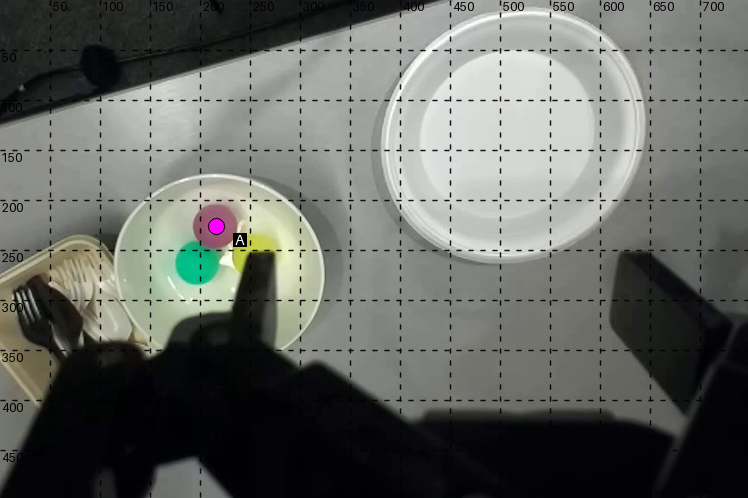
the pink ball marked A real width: 40 mm.
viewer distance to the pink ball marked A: 545 mm.
